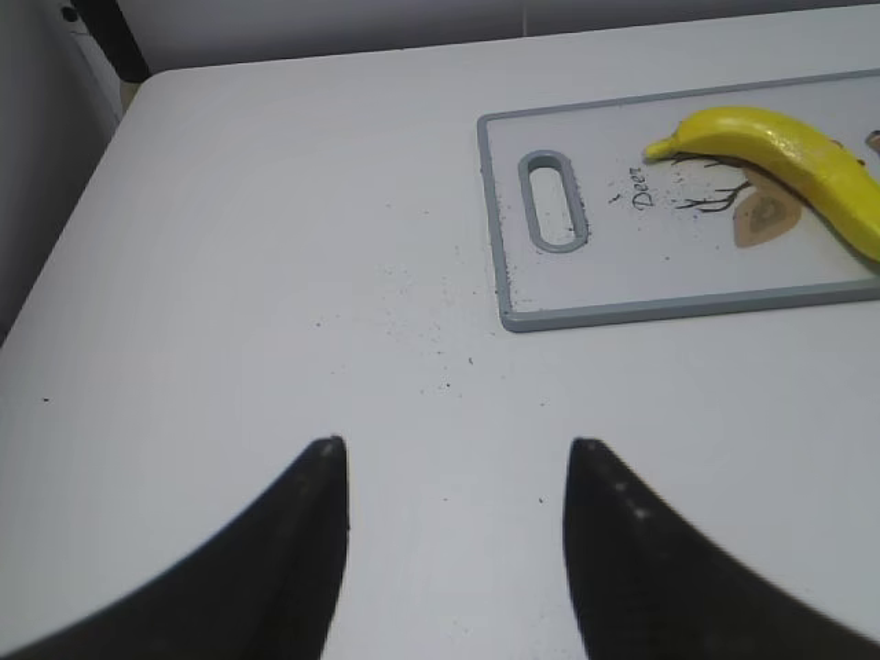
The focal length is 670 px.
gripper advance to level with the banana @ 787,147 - 37.0 cm
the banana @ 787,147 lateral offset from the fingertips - right 22.8 cm
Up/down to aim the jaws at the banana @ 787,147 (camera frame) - up
